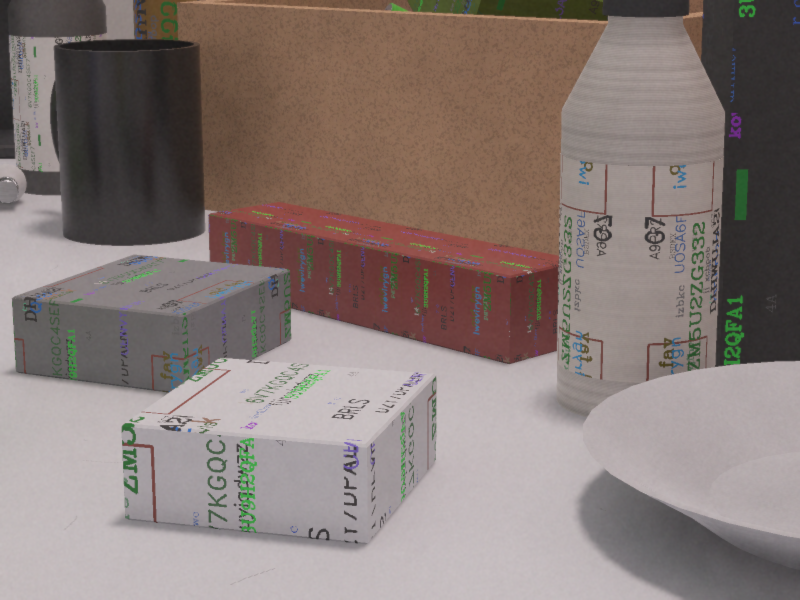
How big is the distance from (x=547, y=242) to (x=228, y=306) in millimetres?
253

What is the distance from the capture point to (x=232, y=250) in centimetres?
79.9

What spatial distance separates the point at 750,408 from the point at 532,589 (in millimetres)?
146

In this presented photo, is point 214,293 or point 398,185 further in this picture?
point 398,185

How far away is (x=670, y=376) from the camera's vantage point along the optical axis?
0.581 metres

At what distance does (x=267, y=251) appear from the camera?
0.781m

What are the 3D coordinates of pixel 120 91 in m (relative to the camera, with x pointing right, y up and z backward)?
(-0.145, 0.108, -0.895)

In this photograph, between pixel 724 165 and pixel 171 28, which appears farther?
pixel 171 28

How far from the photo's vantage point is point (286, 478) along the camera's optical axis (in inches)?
19.62

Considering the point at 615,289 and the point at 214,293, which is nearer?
the point at 615,289

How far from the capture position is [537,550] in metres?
0.492

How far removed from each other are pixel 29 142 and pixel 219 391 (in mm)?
562

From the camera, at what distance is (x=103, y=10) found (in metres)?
1.063

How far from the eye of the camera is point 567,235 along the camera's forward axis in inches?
24.04

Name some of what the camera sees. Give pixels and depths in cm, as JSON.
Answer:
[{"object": "box", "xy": [150, 321], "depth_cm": 64.3}]

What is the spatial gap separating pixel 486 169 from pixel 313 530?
41.8 centimetres

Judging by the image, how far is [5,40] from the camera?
127.0 centimetres

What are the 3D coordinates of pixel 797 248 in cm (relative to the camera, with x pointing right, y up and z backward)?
(15.2, 2.0, -65.8)
